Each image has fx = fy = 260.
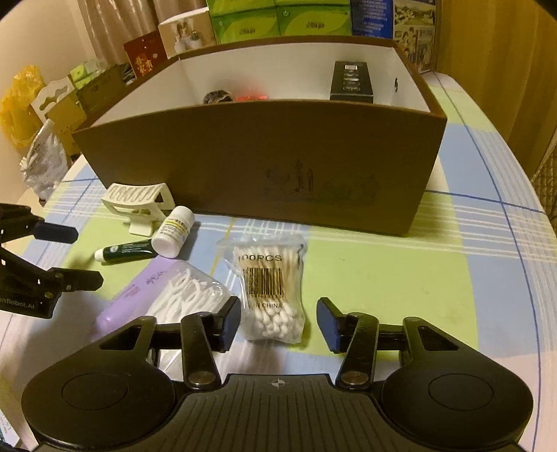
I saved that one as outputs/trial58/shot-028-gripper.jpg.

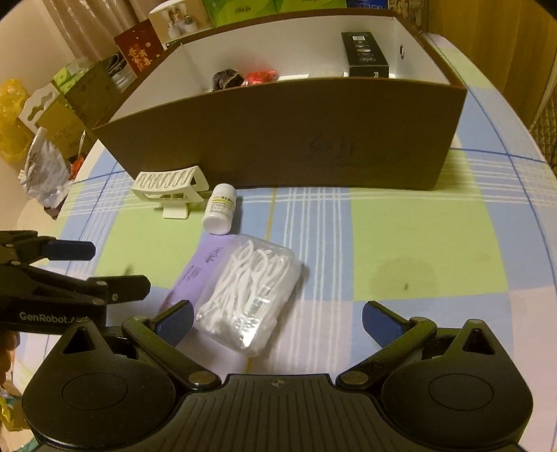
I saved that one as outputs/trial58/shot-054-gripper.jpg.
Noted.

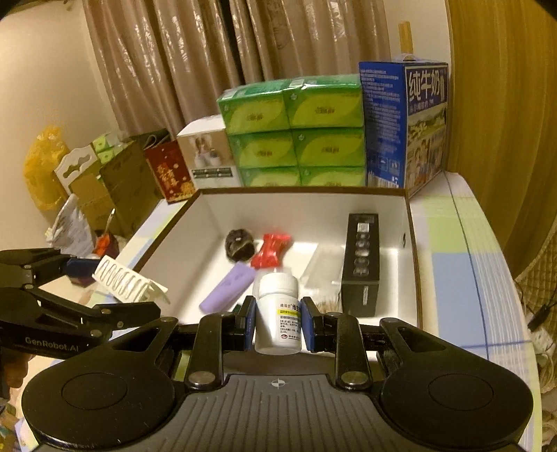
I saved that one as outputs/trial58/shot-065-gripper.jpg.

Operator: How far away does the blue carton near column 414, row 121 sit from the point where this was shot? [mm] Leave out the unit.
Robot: 379
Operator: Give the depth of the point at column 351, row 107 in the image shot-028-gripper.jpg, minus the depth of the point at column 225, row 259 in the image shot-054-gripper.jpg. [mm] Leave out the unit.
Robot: -78
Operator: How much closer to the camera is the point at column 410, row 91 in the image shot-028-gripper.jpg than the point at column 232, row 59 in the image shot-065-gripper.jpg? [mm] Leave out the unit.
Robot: 945
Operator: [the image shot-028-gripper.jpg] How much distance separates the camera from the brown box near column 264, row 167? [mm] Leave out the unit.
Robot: 187
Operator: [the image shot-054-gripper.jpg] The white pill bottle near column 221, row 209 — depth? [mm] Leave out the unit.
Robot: 230
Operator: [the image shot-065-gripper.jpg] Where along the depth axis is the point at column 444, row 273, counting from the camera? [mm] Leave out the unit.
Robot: 343
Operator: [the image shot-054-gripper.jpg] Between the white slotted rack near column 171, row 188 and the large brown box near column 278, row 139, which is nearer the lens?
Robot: large brown box
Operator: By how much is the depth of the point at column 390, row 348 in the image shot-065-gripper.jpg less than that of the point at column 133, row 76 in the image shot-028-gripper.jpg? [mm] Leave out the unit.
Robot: 1010
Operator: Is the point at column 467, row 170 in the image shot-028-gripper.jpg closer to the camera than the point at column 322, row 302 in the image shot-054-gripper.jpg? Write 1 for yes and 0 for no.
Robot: 0
